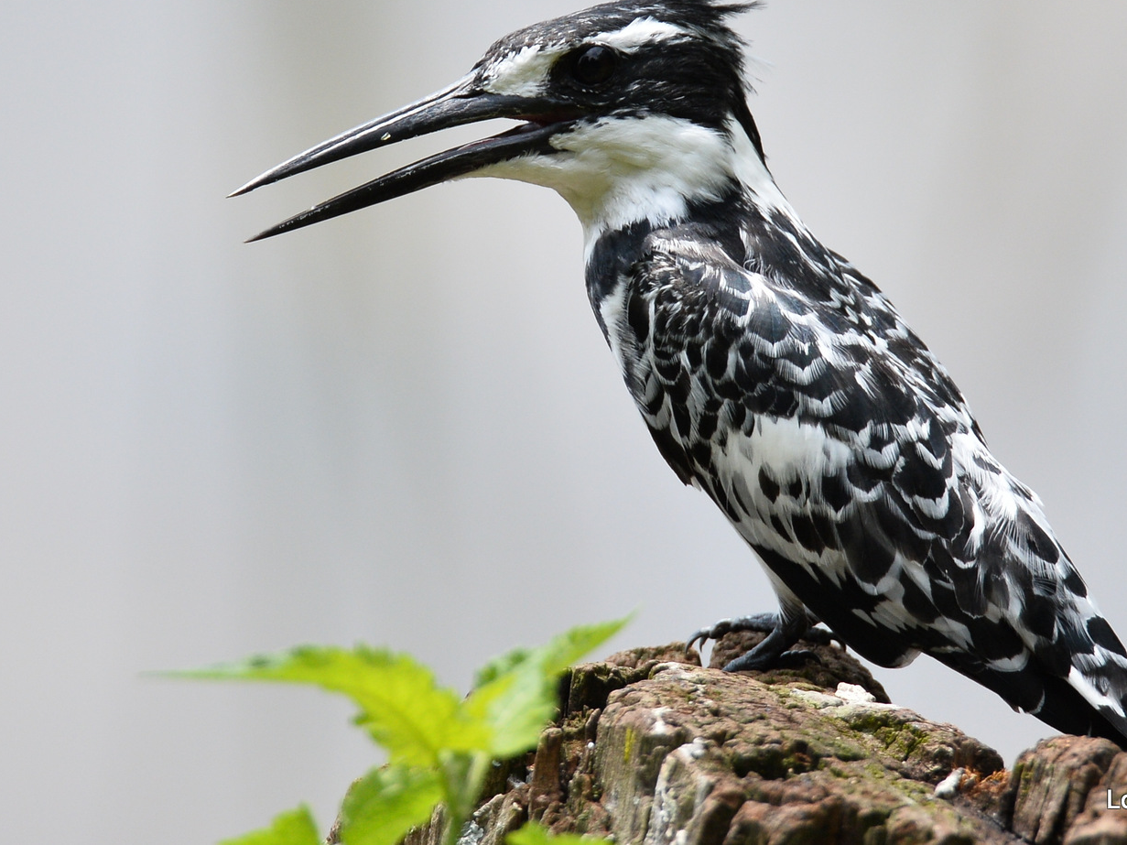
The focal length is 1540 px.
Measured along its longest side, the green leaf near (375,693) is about 55mm.
